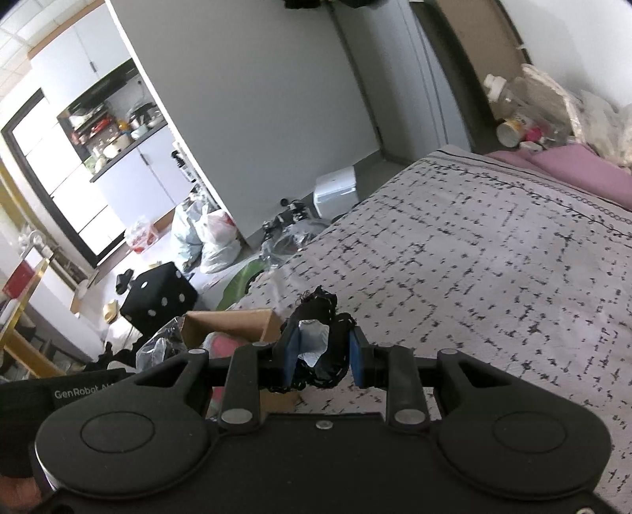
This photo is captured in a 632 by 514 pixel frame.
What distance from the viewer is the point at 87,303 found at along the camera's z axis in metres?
1.911

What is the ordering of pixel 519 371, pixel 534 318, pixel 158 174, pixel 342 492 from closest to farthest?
pixel 342 492
pixel 519 371
pixel 534 318
pixel 158 174

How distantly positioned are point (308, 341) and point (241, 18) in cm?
138.5

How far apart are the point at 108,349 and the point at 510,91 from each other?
1.981 m

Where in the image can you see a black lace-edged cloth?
(316, 312)

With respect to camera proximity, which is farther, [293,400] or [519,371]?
[293,400]

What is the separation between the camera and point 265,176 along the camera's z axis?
1338 millimetres

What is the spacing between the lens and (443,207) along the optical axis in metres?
0.440

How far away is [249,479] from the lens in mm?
39

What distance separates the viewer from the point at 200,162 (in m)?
1.152

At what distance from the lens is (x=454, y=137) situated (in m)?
1.090

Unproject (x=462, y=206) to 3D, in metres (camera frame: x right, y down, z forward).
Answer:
(0.216, -0.084, 0.422)

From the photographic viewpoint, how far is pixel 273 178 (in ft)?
4.453

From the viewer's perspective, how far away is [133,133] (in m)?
1.824

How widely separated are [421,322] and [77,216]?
3118 mm

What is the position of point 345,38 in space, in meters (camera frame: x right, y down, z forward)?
(0.104, -1.107, 1.167)

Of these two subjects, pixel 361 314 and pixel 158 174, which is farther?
pixel 158 174

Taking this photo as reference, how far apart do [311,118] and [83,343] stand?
1712mm
